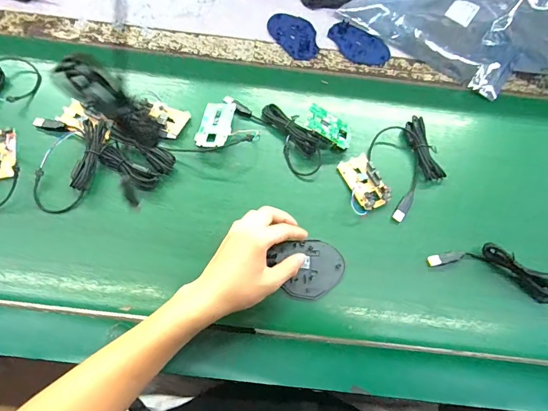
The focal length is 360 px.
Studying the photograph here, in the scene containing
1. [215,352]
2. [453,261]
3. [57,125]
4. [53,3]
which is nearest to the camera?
[215,352]

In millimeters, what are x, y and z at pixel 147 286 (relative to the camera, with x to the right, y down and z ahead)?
(-153, 98, 432)

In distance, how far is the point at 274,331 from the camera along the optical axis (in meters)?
0.430

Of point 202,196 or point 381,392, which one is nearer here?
point 381,392

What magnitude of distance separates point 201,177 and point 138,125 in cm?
11.7

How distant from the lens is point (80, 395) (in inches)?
12.31

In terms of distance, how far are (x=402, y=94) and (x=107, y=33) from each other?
1.622 feet

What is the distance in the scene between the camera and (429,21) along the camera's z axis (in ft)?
2.081

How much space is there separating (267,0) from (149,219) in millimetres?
466

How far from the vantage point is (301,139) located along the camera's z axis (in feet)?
1.735

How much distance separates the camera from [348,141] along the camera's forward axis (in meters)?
0.538

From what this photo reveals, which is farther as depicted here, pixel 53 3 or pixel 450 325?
pixel 53 3

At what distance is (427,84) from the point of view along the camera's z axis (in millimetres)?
611

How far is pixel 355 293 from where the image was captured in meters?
0.452

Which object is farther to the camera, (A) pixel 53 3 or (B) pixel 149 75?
(A) pixel 53 3

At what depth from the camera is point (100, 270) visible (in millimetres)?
437

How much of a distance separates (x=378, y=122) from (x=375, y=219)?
0.159m

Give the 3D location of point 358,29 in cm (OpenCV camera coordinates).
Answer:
(14.7, -30.7, 65.1)

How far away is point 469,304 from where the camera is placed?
0.465m

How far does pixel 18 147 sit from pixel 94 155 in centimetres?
12.3

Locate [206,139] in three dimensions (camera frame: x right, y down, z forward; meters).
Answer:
(-0.096, -0.092, 0.511)

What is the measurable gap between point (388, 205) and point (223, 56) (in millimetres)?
356

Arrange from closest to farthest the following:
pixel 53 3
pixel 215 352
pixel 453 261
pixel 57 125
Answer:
pixel 215 352 < pixel 453 261 < pixel 57 125 < pixel 53 3
